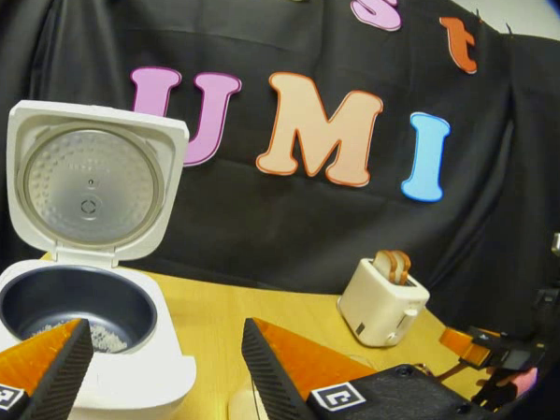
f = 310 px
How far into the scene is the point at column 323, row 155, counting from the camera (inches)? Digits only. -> 33.0
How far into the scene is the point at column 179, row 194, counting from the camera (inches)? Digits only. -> 30.0
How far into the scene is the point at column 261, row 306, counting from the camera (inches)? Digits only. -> 28.2
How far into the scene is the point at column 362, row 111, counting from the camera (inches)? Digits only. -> 33.3
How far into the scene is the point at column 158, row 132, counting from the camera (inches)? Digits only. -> 12.4
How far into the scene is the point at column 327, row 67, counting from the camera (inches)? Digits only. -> 31.3
